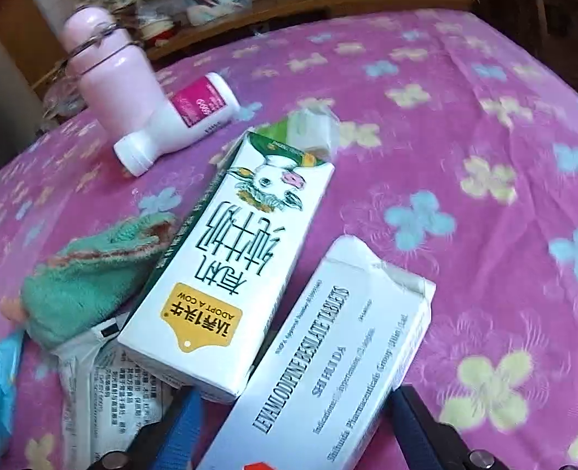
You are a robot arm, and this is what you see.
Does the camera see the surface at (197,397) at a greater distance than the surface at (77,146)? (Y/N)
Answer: N.
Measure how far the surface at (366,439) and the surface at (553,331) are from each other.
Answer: Straight line: 9.5 cm.
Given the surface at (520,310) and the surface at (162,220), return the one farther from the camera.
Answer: It's the surface at (162,220).
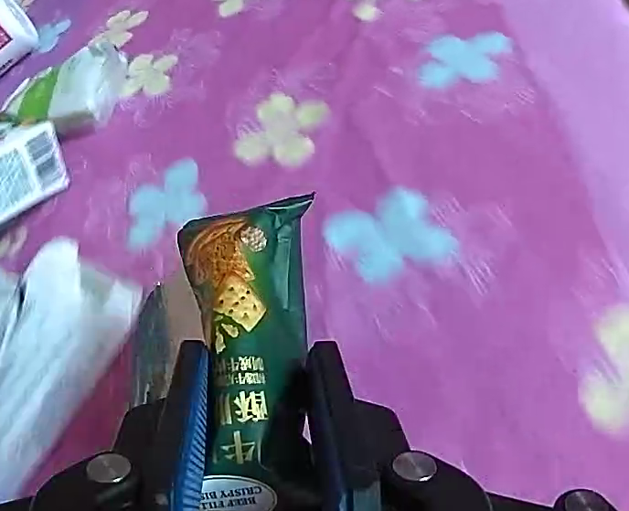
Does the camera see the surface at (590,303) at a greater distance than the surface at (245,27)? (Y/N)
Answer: N.
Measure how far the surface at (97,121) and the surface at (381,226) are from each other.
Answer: Straight line: 15.6 cm.
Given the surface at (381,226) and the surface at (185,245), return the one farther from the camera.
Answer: It's the surface at (381,226).
